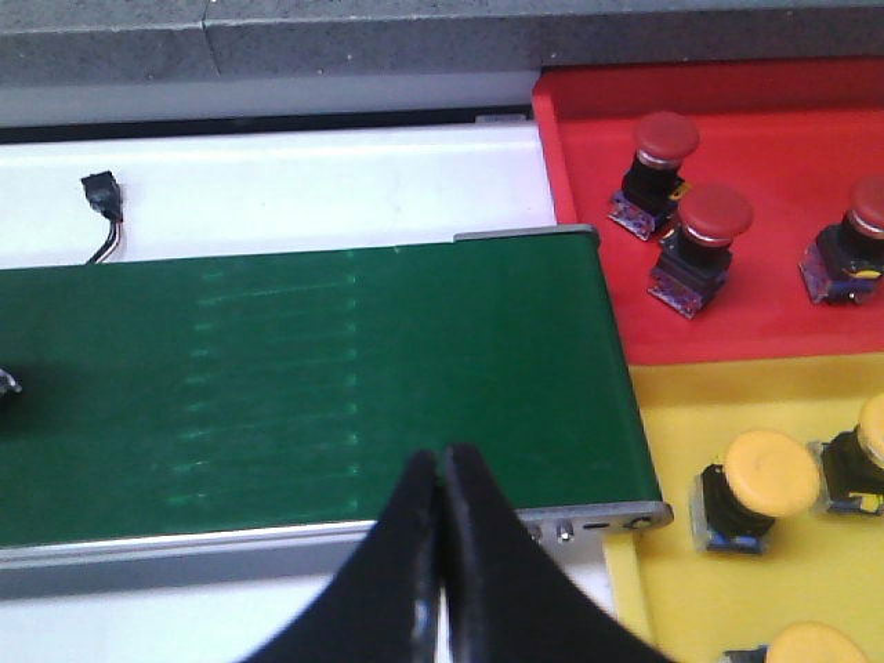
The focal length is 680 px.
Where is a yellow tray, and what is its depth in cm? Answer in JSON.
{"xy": [700, 604], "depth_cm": 32.3}
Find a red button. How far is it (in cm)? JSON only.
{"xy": [866, 194], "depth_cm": 36.6}
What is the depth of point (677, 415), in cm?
37.9
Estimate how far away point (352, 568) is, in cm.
7.7
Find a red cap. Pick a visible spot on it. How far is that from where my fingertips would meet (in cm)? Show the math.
Where the fingertips would meet: pixel (455, 502), depth ≈ 11.7 cm
Red cap: pixel (667, 137), depth ≈ 39.5 cm
Forward = object depth - fingertip depth = 39.5 - 11.7 = 27.8 cm
Right of the fingertips ≈ 13.0 cm
Down from the fingertips ≈ -13.5 cm
Total distance = sqrt(forward^2 + right^2 + down^2) = sqrt(27.8^2 + 13.0^2 + (-13.5)^2) = 33.5 cm
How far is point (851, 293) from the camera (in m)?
0.403
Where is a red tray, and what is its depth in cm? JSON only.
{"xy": [790, 130], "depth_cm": 50.5}
